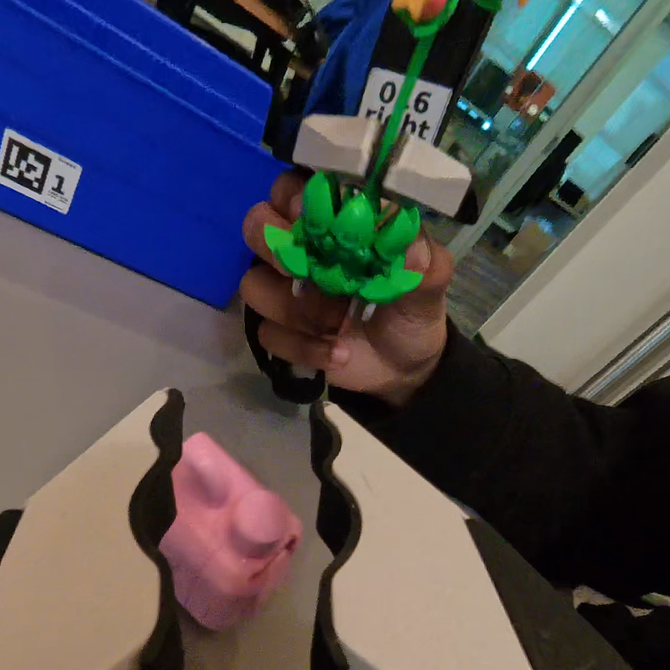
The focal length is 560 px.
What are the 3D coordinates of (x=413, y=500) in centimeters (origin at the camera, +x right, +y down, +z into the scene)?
(1.3, 3.0, 9.6)

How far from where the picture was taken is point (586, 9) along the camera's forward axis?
5952 millimetres

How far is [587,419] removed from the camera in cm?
39.8

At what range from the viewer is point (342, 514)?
9.7 centimetres

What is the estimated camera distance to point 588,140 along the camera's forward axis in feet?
17.286

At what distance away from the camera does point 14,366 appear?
230 mm

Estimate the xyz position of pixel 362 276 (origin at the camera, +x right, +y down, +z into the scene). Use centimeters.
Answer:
(0.7, -1.4, 17.3)

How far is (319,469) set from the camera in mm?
124

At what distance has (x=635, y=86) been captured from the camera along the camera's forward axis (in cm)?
491.3

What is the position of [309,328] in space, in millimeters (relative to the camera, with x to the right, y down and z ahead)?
(-13, 0, 255)

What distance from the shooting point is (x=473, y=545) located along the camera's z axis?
0.086 meters

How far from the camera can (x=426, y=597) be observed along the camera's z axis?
2.94 inches
